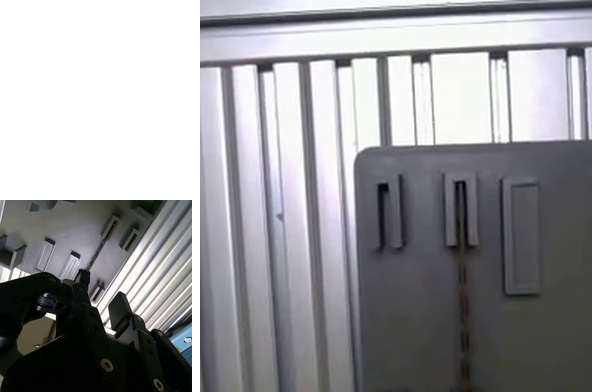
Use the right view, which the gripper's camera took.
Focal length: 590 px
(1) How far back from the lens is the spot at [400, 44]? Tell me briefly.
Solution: 30.3 cm from the camera.
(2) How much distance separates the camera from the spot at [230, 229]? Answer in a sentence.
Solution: It's 30.6 cm away.
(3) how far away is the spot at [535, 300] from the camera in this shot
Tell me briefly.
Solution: Approximately 28.7 cm.
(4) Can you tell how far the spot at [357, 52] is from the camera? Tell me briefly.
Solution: Depth: 30.4 cm.
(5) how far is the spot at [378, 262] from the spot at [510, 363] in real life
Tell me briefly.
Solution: roughly 8.4 cm
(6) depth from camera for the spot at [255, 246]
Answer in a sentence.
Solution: That's 30.5 cm.
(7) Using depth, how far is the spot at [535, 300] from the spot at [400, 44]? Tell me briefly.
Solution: About 14.6 cm apart.
